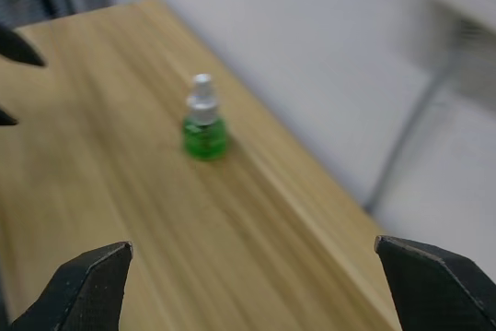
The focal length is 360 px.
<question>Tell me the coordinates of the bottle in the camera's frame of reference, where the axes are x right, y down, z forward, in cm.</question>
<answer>(-1.9, -7.9, 33.1)</answer>
